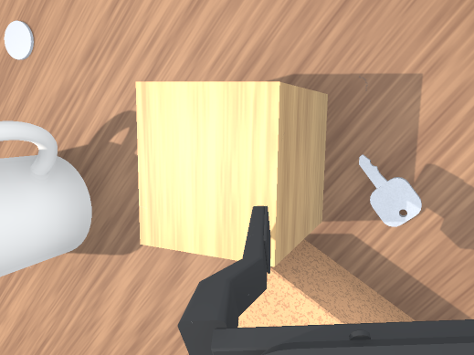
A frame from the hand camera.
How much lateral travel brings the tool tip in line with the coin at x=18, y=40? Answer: Left: 0.213 m.
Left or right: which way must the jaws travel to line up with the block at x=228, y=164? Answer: Left.
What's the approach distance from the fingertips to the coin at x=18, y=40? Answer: 0.170 m.
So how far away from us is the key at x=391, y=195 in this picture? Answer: 0.193 m.
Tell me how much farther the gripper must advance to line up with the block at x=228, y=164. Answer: 0.021 m.
